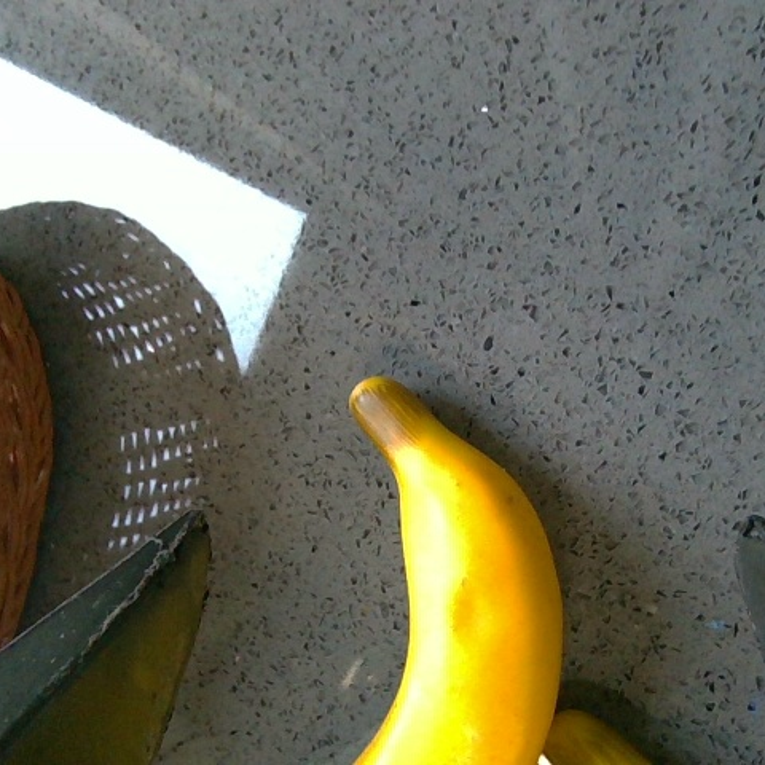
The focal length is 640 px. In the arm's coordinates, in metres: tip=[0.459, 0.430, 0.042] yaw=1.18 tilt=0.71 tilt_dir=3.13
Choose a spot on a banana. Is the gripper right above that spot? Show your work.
Banana: at (478, 686)
Where the gripper would land: (523, 512)
Error right in the image ≈ -0.010 m
Error up in the image ≈ -0.040 m
Image right, in the arm's axes = (cos(yaw), sin(yaw)) = (cos(1.18), sin(1.18)) = (0.381, 0.925)
Image up, in the arm's axes = (-sin(yaw), cos(yaw)) = (-0.925, 0.381)
Move = error right * image right + error up * image up = -0.010 * (0.381, 0.925) + (-0.040) * (-0.925, 0.381) = (0.033, -0.024) m
Goal = tip + move = (0.459, 0.430) + (0.033, -0.024) = (0.492, 0.406) m
Distance to move = sqrt(0.033^2 + (-0.024)^2) = 0.041 m
Lined up (within 0.02 m)? 0.041 >= 0.02, so no
